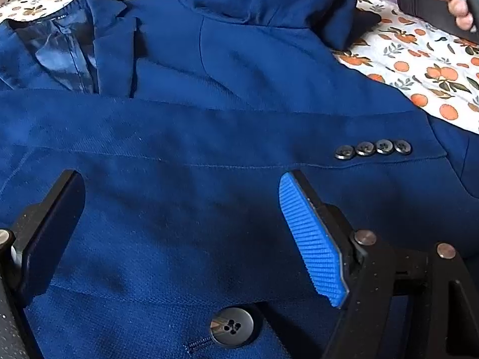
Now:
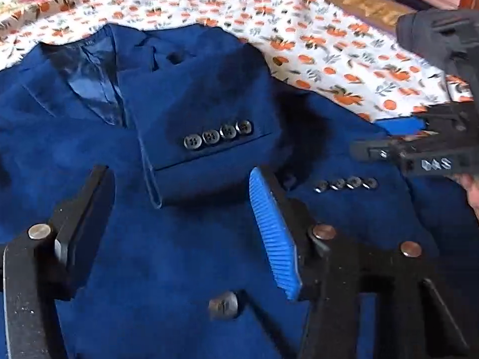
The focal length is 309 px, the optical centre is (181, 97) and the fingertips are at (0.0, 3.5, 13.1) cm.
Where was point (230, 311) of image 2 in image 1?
[242, 333]
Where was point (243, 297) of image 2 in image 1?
[258, 310]
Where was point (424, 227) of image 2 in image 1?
[472, 196]
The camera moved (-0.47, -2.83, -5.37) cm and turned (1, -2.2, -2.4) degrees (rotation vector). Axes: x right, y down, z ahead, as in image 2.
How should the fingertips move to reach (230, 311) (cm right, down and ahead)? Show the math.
In image 1: (242, 333)
Lens distortion: large, but it mostly cancels out here
Corrected for the turn = (242, 333) rotated by (-1, 2.2, 2.4) degrees = (245, 346)
Parallax in y = 346 - 311 = 35 px
Pixels from centre = 346 - 97 = 249 px
Depth = (focal length * move down - pixels from centre * move ahead) / parallax = (309 * (-2.83) - 249 * (-5.37)) / 35 = (-874.47 - (-1337.13)) / 35 = 462.66 / 35 = 13.2 cm
Right of the camera: about 2.6 cm
Down from the camera: about 11.2 cm
Offset = (right, down, depth) - fingertips = (2.6, 11.2, 13.2) - (0.0, 3.5, 13.1) = (2.6, 7.7, 0.1) cm
Between the fingers? no
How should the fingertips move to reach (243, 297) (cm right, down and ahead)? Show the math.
In image 1: (258, 310)
Lens distortion: too large to triangulate
Estimated depth: about 14.5 cm
Right of the camera: about 3.5 cm
Down from the camera: about 11.3 cm
Offset = (right, down, depth) - fingertips = (3.5, 11.3, 14.5) - (0.0, 3.5, 13.1) = (3.5, 7.8, 1.4) cm
Between the fingers? no
